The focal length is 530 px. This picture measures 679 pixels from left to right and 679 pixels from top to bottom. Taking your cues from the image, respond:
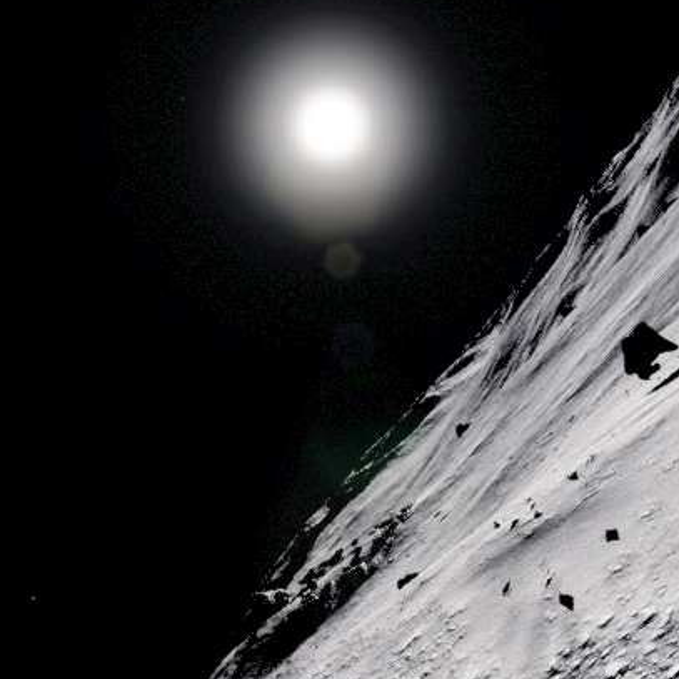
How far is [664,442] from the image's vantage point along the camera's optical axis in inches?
123

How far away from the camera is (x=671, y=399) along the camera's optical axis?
4162 mm

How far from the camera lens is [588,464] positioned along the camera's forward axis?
4092 mm

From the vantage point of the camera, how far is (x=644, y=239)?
41.5m

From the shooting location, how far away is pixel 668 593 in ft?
6.14

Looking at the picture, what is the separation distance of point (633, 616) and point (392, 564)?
34613 mm

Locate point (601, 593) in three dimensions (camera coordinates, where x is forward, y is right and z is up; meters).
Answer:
(2.22, 1.06, -1.00)

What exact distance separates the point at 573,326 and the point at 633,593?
45.8 meters

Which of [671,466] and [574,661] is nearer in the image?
[574,661]

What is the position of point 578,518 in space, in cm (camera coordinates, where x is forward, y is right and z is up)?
(314, 138, -101)

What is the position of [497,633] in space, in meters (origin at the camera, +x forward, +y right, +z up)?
(2.64, 0.76, -1.37)

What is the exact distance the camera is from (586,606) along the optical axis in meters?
2.22

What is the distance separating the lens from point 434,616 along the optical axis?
11.8 feet

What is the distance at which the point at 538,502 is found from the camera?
409cm

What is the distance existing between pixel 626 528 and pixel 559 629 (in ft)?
2.06

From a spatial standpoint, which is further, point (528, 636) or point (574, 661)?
point (528, 636)

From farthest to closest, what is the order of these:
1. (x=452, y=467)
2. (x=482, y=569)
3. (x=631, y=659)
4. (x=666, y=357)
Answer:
(x=452, y=467)
(x=666, y=357)
(x=482, y=569)
(x=631, y=659)

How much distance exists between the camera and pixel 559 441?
60.8 ft

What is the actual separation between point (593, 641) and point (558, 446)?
57.5 feet

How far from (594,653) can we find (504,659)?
558 mm

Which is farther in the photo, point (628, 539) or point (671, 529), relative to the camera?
point (628, 539)

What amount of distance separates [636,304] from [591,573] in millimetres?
28250

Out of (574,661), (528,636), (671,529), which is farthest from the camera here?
(528,636)
